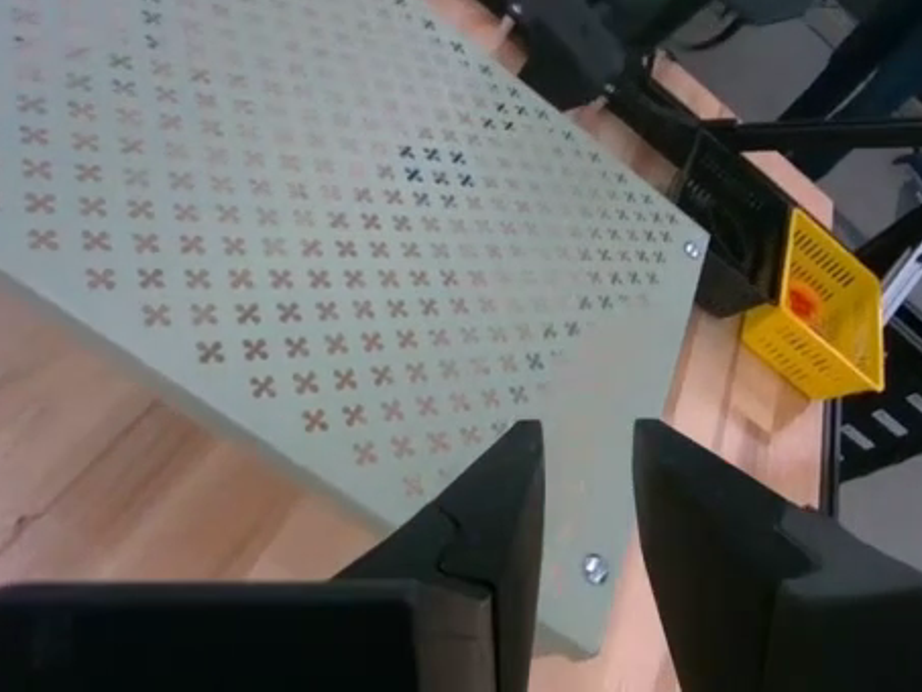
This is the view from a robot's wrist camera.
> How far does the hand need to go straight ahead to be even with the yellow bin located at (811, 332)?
38.1 cm.
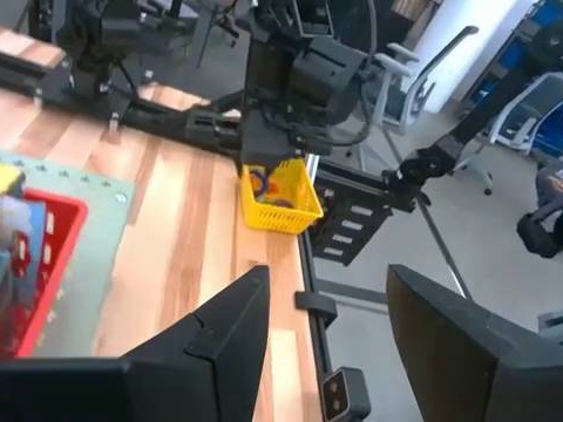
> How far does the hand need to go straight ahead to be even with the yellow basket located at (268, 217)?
42.4 cm.
